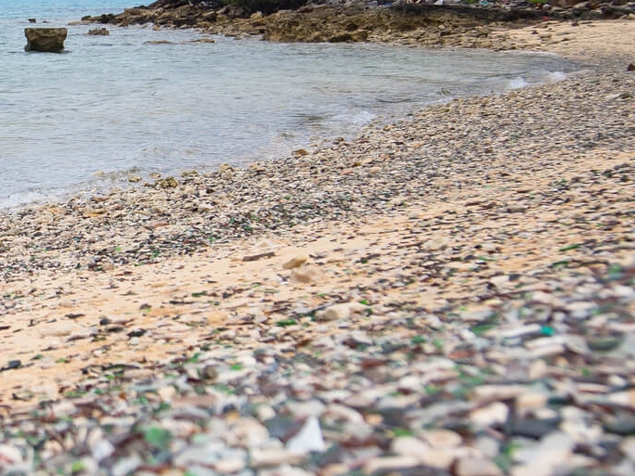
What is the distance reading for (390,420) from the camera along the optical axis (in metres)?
3.95

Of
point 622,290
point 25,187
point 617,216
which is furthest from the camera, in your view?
point 25,187

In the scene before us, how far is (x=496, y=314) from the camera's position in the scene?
5.25m

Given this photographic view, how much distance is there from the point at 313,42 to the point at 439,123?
24.5m

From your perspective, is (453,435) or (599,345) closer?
(453,435)

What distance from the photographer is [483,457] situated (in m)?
3.57

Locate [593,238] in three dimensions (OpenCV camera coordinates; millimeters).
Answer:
(1713, -21, 7037)

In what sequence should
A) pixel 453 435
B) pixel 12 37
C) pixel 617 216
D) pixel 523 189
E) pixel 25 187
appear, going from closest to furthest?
pixel 453 435, pixel 617 216, pixel 523 189, pixel 25 187, pixel 12 37

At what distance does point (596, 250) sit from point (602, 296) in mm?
1369

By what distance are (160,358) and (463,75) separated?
2191cm

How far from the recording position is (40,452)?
3878 mm

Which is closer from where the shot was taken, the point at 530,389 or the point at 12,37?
the point at 530,389

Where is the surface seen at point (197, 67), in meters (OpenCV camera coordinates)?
(-3.79, -5.39, 31.58)

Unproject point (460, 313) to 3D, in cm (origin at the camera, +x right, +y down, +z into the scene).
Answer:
(68, 37, 540)

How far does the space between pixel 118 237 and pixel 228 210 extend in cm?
145

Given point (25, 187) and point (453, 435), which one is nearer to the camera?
point (453, 435)

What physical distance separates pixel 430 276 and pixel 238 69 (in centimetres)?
2474

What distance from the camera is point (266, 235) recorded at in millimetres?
9211

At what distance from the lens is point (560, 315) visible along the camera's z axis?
502 centimetres

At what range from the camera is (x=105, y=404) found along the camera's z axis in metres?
4.42

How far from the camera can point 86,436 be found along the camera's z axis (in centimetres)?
400

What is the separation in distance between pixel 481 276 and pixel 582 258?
1.96 ft

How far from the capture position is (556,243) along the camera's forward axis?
705 centimetres
